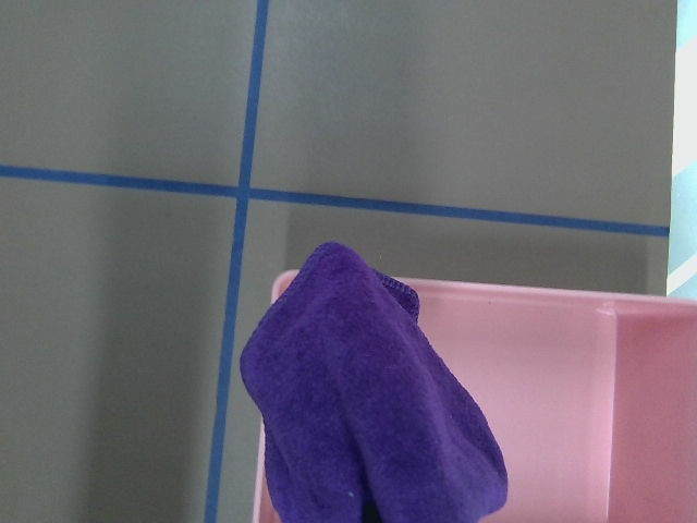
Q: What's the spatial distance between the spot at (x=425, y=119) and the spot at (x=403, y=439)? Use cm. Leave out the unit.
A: 38.1
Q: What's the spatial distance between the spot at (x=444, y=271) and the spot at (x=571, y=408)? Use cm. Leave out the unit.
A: 17.0
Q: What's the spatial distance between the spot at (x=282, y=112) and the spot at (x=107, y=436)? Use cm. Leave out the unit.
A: 31.8
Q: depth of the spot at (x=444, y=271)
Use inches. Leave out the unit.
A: 18.1
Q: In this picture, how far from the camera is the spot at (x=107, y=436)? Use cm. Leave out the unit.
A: 42.5
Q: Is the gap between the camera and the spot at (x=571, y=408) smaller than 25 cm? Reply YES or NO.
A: NO
